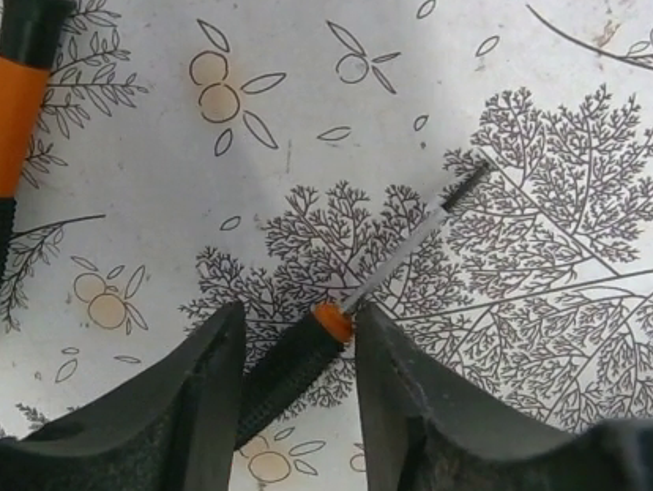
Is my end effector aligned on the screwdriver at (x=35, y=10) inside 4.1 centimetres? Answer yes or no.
No
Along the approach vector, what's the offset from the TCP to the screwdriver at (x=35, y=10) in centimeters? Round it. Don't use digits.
Four centimetres
